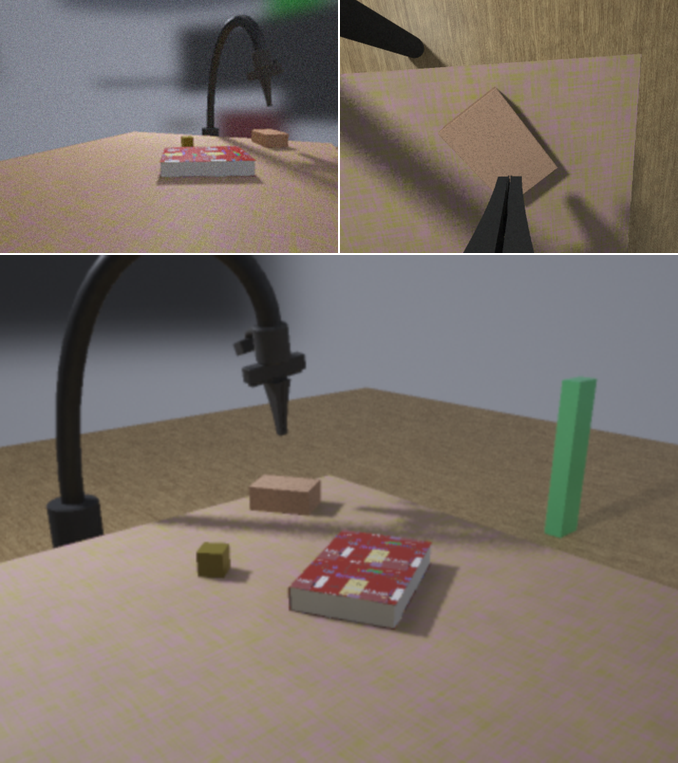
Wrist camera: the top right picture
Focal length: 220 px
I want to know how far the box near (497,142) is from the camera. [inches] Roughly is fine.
The camera is 9 inches from the box near (497,142).
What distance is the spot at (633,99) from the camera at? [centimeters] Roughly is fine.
Roughly 29 centimeters from the viewpoint.
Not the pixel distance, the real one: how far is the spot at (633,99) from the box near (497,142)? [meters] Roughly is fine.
Close to 0.20 meters.
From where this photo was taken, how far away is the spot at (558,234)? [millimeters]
The spot at (558,234) sits about 320 millimeters away.
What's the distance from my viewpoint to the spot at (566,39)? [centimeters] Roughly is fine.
About 107 centimeters.
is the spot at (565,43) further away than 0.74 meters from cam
yes
